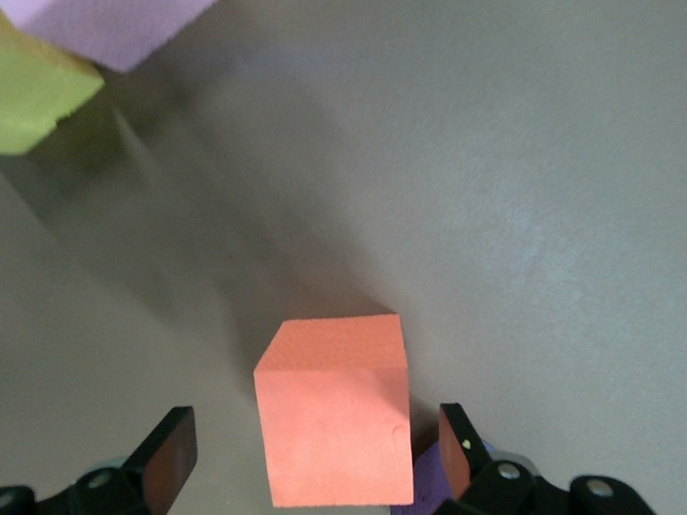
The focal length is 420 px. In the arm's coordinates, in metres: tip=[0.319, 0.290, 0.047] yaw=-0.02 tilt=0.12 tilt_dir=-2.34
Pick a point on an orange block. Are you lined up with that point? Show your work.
Orange block: pixel (330, 374)
Where the gripper would land: (318, 410)
Offset right in the picture ≈ 0.006 m
Offset up in the picture ≈ 0.019 m
Picture right, in the arm's axes = (cos(yaw), sin(yaw)) = (cos(-0.02), sin(-0.02)) = (1.000, -0.020)
Picture up, in the arm's axes = (-sin(yaw), cos(yaw)) = (0.020, 1.000)
Move = offset right × picture right + offset up × picture up = 0.006 × (1.000, -0.020) + 0.019 × (0.020, 1.000) = (0.006, 0.019) m
New position = tip + move = (0.319, 0.290) + (0.006, 0.019) = (0.325, 0.309) m
Length of the move = √(0.006² + 0.019²) = 0.01992 m
Lined up (within 0.02 m)? 0.01992 < 0.02, so yes
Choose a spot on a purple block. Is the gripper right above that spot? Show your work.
Purple block: pixel (115, 32)
Where the gripper would land: (318, 410)
Offset right in the picture ≈ -0.084 m
Offset up in the picture ≈ 0.149 m
Picture right, in the arm's axes = (cos(yaw), sin(yaw)) = (cos(-0.02), sin(-0.02)) = (1.000, -0.020)
Picture up, in the arm's axes = (-sin(yaw), cos(yaw)) = (0.020, 1.000)
Move = offset right × picture right + offset up × picture up = -0.084 × (1.000, -0.020) + 0.149 × (0.020, 1.000) = (-0.081, 0.151) m
New position = tip + move = (0.319, 0.290) + (-0.081, 0.151) = (0.238, 0.441) m
Length of the move = √((-0.081)² + 0.151²) = 0.171 m
Lined up (within 0.02 m)? 0.171 ≥ 0.02, so no
